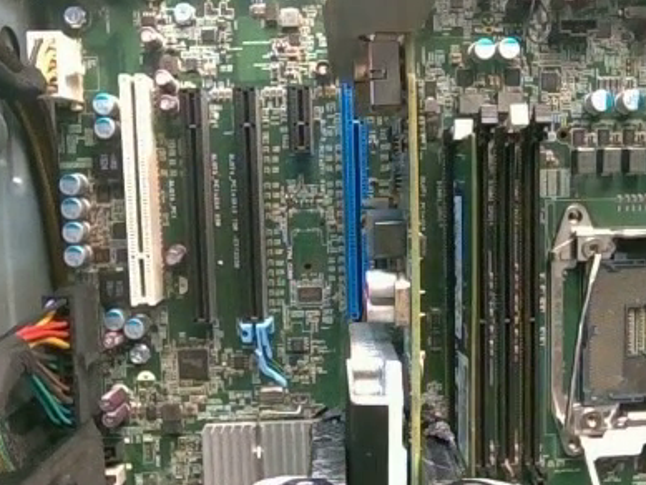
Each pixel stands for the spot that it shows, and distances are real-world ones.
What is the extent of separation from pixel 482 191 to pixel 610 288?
0.066 meters

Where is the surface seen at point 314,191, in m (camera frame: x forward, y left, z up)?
(0.258, 0.003, 0.020)

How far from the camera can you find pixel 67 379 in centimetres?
24.2

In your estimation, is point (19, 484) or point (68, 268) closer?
point (19, 484)

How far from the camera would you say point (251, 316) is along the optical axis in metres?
0.260

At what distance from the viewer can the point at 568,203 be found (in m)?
0.258

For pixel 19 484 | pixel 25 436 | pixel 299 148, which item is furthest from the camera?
pixel 299 148

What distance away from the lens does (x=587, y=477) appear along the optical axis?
267mm

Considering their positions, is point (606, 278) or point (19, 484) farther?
point (606, 278)

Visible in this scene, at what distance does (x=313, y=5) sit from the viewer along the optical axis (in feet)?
0.824

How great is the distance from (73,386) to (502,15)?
21.3cm

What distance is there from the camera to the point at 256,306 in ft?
0.829

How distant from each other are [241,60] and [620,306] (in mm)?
180

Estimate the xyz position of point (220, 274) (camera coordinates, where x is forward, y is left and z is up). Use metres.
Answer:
(0.261, 0.040, -0.013)

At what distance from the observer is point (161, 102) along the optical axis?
0.800 ft

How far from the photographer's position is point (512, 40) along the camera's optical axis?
0.245 m

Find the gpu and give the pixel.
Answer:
[377,401]

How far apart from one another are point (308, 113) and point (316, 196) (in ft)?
0.107
